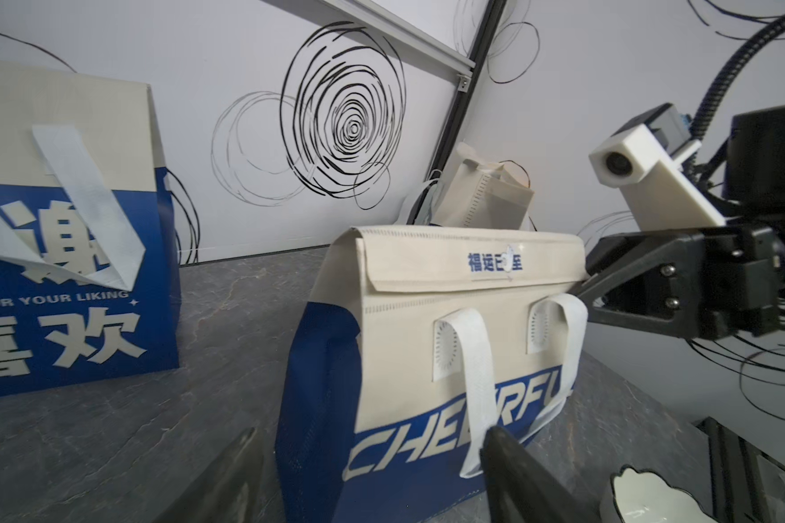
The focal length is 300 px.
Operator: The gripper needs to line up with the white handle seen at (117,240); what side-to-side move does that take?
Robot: 0.207 m to the left
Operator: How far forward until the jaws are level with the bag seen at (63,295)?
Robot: Approx. 0.147 m
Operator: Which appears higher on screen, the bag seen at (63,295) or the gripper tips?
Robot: The bag seen at (63,295)
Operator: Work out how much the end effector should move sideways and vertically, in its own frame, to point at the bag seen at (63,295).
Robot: 0.252 m to the left, 0.040 m down
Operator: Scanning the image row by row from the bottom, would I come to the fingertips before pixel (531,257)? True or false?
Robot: True
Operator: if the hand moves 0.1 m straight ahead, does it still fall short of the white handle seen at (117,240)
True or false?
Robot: True
